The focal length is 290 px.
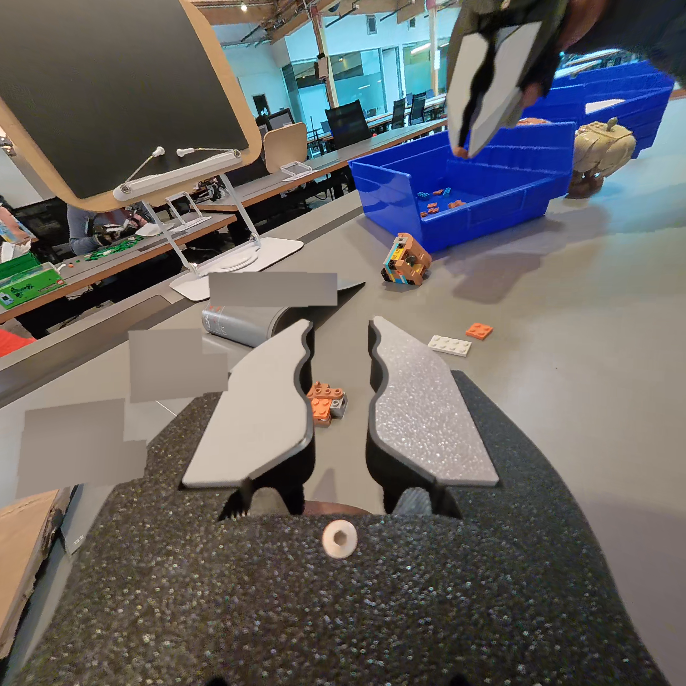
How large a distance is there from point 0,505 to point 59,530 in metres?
0.080

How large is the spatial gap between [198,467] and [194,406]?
0.021 m

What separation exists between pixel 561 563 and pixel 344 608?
0.127ft

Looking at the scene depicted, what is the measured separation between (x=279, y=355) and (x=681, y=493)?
196mm

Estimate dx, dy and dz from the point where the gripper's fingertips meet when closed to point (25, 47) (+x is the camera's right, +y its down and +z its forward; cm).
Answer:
(-39.7, -36.1, 21.6)

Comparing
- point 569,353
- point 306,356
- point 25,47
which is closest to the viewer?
point 306,356

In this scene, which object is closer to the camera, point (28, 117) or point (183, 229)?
point (28, 117)

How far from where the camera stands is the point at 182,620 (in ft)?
0.135

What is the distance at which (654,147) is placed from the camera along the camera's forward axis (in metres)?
0.515

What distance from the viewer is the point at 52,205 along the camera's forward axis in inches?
100.70

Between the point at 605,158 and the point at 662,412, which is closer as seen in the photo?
the point at 662,412

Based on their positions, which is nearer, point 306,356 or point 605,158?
point 306,356

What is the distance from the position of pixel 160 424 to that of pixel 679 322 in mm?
413

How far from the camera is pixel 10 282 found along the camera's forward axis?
47.80 inches

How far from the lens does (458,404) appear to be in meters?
0.082

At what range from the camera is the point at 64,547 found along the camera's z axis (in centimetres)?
18.5

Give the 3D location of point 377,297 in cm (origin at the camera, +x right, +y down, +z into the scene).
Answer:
(4.0, -5.4, 33.9)

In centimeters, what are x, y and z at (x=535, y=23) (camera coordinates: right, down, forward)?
(15.2, -25.3, 22.8)

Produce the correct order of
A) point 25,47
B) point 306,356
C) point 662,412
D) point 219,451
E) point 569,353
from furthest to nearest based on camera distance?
1. point 25,47
2. point 569,353
3. point 662,412
4. point 306,356
5. point 219,451

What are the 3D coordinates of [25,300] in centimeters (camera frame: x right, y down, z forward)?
(-134.3, -17.9, 121.9)

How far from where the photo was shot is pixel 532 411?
184 mm

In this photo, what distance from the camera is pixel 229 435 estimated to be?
0.239ft

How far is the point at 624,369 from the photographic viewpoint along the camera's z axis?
0.192 m

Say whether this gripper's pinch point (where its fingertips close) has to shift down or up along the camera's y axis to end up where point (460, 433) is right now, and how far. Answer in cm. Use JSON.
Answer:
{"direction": "down", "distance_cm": 3.2}

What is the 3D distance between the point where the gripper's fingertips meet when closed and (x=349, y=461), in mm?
97

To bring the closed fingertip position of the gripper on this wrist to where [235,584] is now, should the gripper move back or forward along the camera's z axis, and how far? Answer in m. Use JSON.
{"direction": "back", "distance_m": 0.100}

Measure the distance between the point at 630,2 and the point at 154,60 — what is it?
0.580 meters
